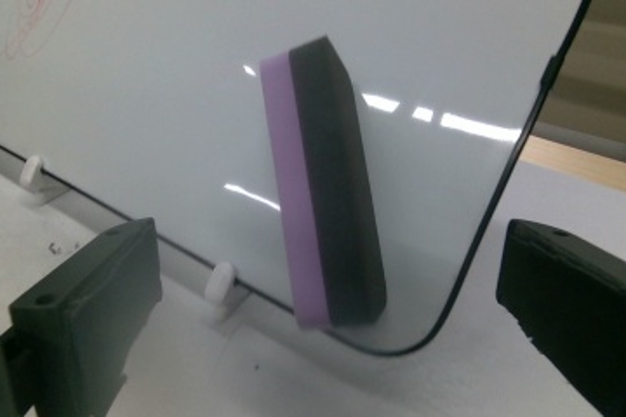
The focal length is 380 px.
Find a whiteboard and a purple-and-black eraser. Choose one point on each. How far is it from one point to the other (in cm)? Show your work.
Whiteboard: pixel (108, 86), depth ≈ 24.0 cm
Purple-and-black eraser: pixel (327, 216), depth ≈ 13.6 cm
Gap across the image ≈ 15.3 cm
Depth gap = 24.0 − 13.6 = 10.4 cm
Total distance = √(gap across the image² + depth gap²) = √(15.3² + 10.4²) = 18.5 cm
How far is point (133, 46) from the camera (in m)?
0.234
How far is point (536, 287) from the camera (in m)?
0.082
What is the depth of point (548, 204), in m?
0.302
